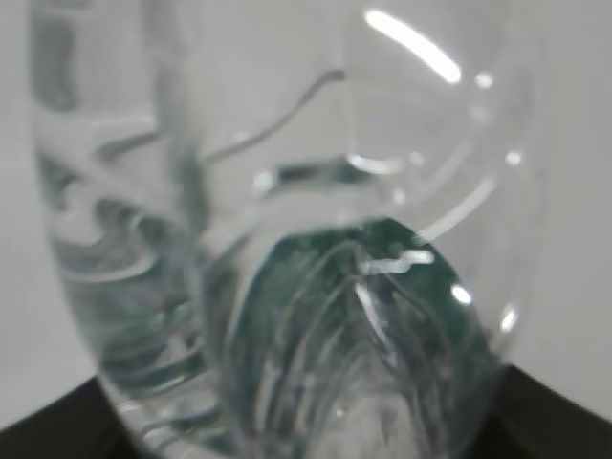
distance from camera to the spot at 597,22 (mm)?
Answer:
about 339 millimeters
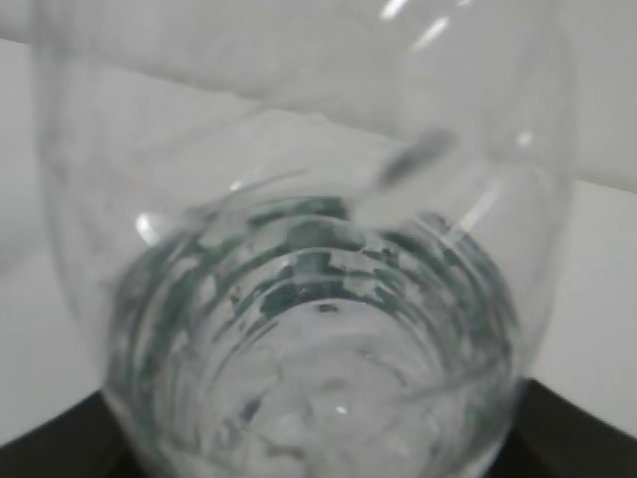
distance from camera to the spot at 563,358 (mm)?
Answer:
about 287 millimeters
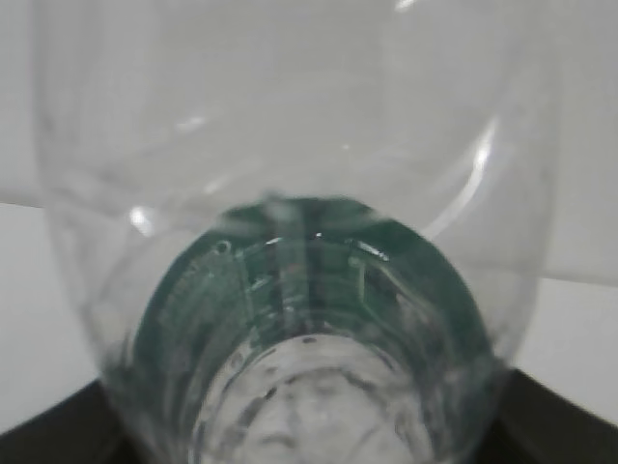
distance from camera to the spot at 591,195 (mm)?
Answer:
about 486 millimeters
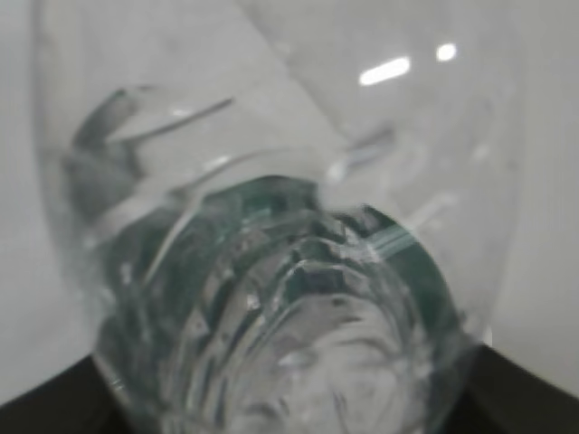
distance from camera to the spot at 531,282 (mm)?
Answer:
about 518 millimeters
